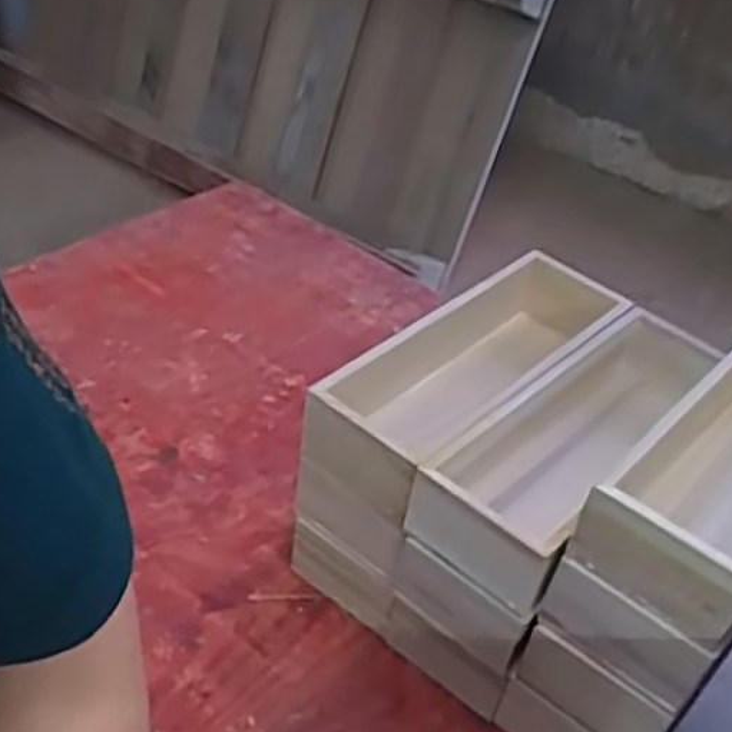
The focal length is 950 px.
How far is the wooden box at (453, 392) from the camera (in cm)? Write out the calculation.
Edge pixels: (332, 475), (560, 262)
Actual size ≈ 24.3 cm
Apparent size = √((560 - 332)² + (475 - 262)²) = 312 px
Distance = focal length · actual size / apparent size = 950 · 24.3 / 312 = 74.0 cm
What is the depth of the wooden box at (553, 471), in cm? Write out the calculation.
Edge pixels: (646, 312), (457, 568)
Actual size ≈ 23.3 cm
Apparent size = √((646 - 457)² + (568 - 312)²) = 318 px
Distance = focal length · actual size / apparent size = 950 · 23.3 / 318 = 69.6 cm
